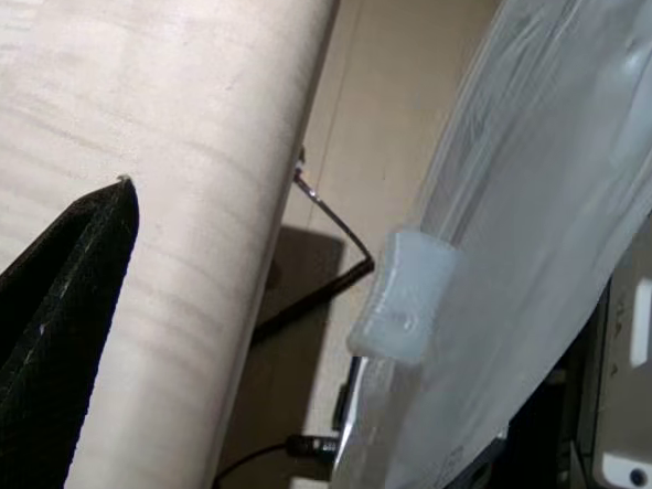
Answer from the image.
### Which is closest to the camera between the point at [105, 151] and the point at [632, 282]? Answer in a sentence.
When the point at [105, 151] and the point at [632, 282] are compared by distance to the camera, the closer is the point at [105, 151].

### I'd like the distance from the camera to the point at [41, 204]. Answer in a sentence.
The estimated depth of the point at [41, 204] from the camera is 31.4 centimetres.

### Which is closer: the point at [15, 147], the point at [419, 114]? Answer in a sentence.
Of the two, the point at [15, 147] and the point at [419, 114], the one nearest the camera is the point at [15, 147].

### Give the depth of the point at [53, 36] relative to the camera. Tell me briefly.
The depth at the point at [53, 36] is 34.8 centimetres.

